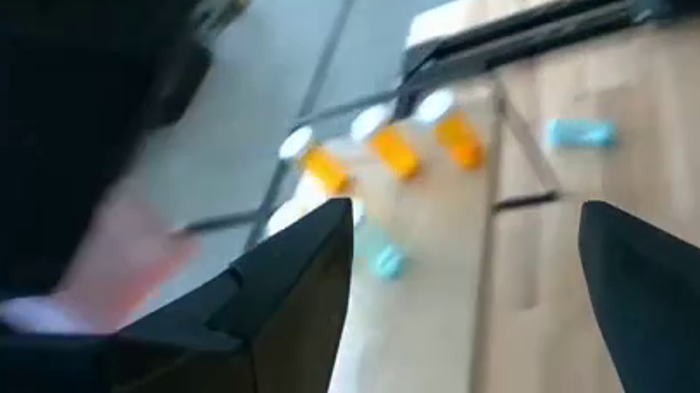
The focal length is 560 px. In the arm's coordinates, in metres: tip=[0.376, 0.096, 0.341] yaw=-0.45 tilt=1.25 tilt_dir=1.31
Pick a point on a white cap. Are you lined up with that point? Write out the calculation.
White cap: at (375, 118)
Where the gripper would land if lowered vertically: below the image
Gap right in the image ≈ -0.130 m
Gap up in the image ≈ 0.249 m
Image right, in the arm's axes = (cos(yaw), sin(yaw)) = (cos(-0.45), sin(-0.45)) = (0.900, -0.435)
Image up, in the arm's axes = (-sin(yaw), cos(yaw)) = (0.435, 0.900)
Move = gap right × image right + gap up × image up = -0.130 × (0.900, -0.435) + 0.249 × (0.435, 0.900) = (-0.009, 0.281) m
Goal = tip + move = (0.376, 0.096) + (-0.009, 0.281) = (0.367, 0.377) m
Distance to move = √((-0.009)² + 0.281²) = 0.281 m
Lined up (within 0.02 m)? 0.281 ≥ 0.02, so no
